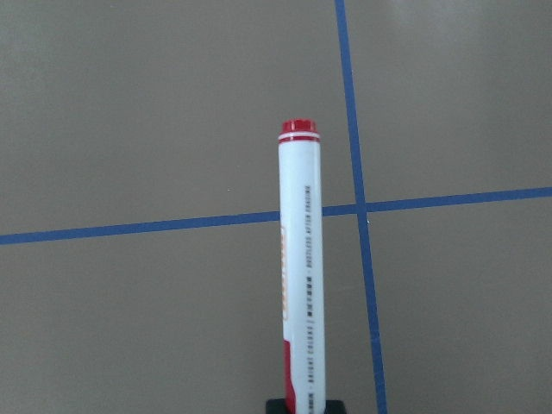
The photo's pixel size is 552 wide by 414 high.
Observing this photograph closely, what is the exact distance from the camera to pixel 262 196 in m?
0.428

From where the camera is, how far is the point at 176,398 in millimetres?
415

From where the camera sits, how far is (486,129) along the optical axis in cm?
43.4

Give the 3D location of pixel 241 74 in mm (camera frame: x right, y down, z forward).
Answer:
(-38, -146, 435)

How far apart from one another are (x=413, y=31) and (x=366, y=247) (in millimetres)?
244

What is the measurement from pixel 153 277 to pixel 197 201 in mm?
92

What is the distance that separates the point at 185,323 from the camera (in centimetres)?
42.0

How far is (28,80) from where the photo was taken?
0.432 m

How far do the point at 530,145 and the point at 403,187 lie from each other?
148 mm

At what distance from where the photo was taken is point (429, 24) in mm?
441

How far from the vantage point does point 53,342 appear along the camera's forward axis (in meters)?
0.416

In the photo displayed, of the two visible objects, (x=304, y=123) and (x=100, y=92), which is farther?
(x=100, y=92)

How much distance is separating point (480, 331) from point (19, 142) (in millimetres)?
531

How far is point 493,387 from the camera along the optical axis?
1.371ft

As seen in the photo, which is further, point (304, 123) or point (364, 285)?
point (364, 285)

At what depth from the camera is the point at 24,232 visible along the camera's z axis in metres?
0.423

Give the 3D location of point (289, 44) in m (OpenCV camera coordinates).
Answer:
(0.015, -0.180, 0.438)

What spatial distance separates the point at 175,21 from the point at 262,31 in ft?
0.315

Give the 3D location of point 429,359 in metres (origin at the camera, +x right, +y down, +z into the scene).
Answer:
(0.160, 0.158, 0.419)

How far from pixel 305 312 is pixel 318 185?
1.77 inches

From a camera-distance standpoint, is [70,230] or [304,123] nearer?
[304,123]
